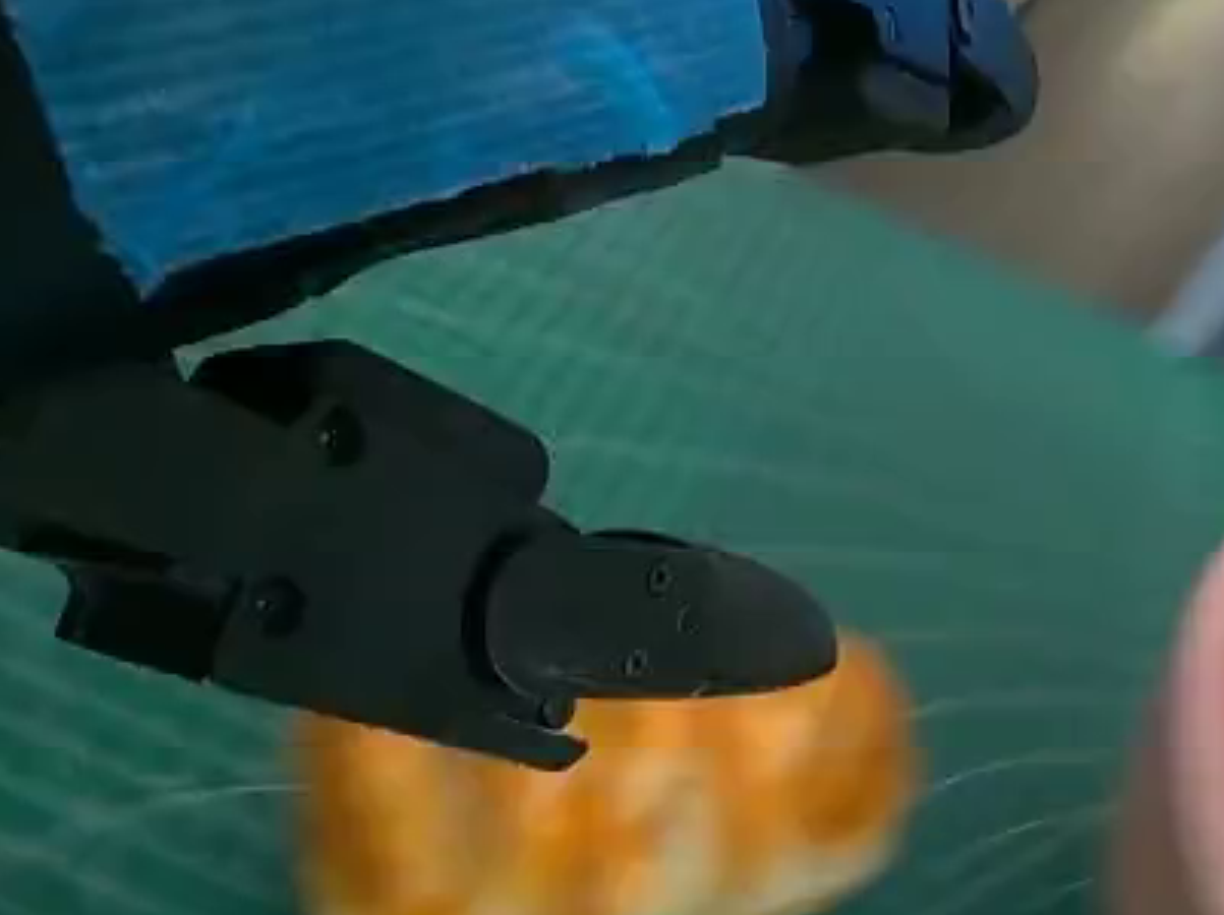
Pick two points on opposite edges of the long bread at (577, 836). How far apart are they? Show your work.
Physical size ≈ 11.2 cm
Edge pixels: (298, 880), (913, 785)
Size in the image = √((913 − 298)² + (880 − 785)²) = 622 px
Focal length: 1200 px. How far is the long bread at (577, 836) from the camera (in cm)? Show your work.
Distance = focal length × physical size ÷ size in the image = 1200 × 11.2 ÷ 622 = 21.6 cm
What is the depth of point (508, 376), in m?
0.32
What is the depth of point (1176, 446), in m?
0.39
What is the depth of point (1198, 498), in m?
0.37
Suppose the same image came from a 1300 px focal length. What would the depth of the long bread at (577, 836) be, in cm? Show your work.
Distance = focal length × physical size ÷ size in the image = 1300 × 11.2 ÷ 622 = 23.4 cm
